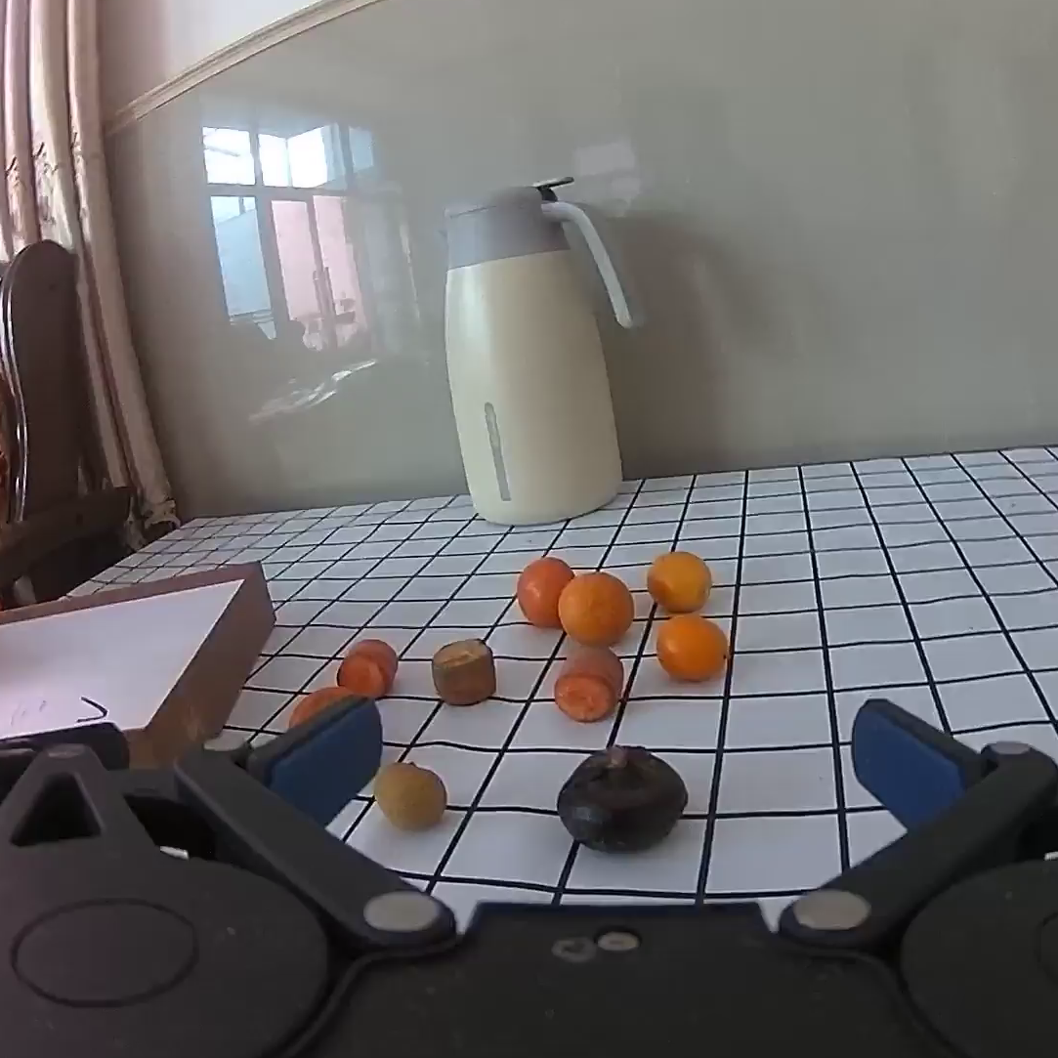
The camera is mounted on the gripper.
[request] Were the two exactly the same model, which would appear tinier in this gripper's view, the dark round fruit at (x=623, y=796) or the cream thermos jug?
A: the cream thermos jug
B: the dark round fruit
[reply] A
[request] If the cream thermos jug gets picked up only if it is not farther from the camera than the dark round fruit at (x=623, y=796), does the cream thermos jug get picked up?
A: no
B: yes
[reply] A
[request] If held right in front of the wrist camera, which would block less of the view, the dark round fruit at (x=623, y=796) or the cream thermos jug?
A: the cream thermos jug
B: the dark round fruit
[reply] B
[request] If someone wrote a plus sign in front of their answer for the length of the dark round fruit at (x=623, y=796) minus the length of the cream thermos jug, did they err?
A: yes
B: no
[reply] A
